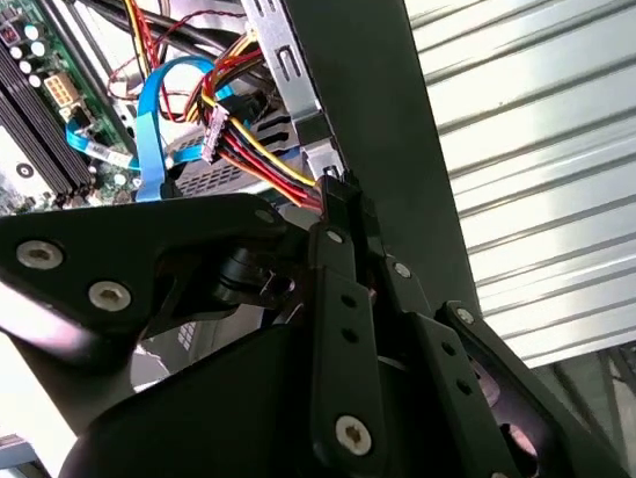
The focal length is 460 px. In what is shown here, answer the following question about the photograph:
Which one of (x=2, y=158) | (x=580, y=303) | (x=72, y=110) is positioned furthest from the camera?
(x=580, y=303)

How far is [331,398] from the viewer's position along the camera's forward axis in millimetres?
68

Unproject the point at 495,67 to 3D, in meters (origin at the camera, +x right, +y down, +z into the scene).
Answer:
(0.127, -0.122, 0.329)

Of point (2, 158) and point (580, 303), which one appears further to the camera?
point (580, 303)

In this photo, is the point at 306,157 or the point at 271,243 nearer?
the point at 271,243

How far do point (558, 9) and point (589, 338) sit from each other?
0.33 meters

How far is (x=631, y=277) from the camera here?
435 millimetres

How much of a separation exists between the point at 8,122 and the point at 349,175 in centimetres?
27.0

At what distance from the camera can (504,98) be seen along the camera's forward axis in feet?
1.12

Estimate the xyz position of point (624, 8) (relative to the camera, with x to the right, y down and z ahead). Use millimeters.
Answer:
(207, -155, 310)

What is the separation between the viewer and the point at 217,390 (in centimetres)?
7.0

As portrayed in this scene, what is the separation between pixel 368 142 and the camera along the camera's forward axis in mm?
170

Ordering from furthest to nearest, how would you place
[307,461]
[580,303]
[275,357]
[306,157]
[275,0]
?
[580,303] → [306,157] → [275,0] → [275,357] → [307,461]

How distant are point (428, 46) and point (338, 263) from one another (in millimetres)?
262

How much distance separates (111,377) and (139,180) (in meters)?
0.30

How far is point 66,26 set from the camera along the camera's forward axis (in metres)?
0.29

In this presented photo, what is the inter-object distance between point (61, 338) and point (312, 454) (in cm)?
4.0

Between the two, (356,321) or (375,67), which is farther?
(375,67)

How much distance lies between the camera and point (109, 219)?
85mm

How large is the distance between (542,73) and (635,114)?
0.282 ft

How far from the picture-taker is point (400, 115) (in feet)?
0.54

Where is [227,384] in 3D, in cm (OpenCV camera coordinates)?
(-1.4, 2.3, 7.2)

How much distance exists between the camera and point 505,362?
10.8 cm
